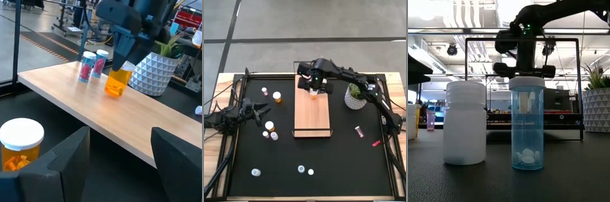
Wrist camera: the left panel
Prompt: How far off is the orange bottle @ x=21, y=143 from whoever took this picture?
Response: around 18.0 cm

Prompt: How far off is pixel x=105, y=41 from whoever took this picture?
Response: around 238.5 cm

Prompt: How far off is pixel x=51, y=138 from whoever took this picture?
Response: around 32.0 cm

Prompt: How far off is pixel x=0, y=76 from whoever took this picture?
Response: around 163.6 cm

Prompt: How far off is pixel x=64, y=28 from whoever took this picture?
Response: around 284.3 cm

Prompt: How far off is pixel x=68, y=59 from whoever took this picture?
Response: around 217.6 cm

